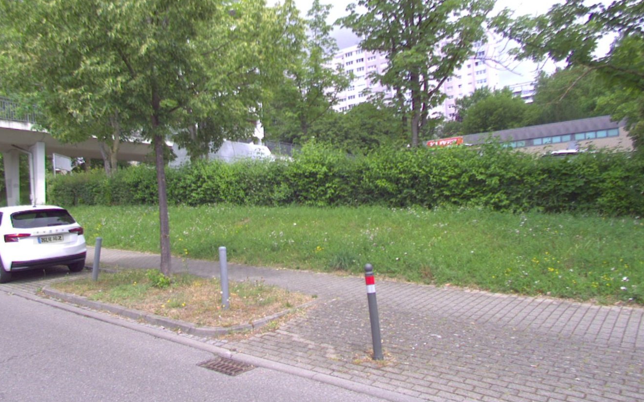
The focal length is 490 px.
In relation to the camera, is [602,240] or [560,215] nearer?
[602,240]

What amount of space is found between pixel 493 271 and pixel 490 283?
325 mm

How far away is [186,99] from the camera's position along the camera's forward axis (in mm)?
7562

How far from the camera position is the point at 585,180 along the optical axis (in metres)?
10.1

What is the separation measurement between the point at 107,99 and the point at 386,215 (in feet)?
22.9

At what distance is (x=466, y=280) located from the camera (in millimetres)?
7632

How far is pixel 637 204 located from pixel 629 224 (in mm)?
1224

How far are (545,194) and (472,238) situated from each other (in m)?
2.62

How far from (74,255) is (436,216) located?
25.0 ft

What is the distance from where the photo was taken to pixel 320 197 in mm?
13657

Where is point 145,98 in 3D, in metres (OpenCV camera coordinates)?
(-2.70, -1.53, 7.18)

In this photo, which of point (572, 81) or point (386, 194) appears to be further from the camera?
point (386, 194)

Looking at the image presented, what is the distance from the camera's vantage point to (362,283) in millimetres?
7980

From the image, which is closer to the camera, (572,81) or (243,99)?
(243,99)

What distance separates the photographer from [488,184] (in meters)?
11.2

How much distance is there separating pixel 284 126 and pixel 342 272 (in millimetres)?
7527

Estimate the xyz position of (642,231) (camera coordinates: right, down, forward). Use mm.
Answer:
(4883, 455, 8163)

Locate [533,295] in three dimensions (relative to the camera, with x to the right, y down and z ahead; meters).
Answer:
(2.79, 1.23, 6.91)

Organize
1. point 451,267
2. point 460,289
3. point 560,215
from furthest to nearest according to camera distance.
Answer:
point 560,215 > point 451,267 > point 460,289

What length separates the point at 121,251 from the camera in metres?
12.8

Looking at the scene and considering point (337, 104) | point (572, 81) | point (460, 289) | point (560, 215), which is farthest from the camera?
point (337, 104)

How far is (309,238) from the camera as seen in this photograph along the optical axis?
1047cm

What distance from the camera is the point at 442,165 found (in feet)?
37.9
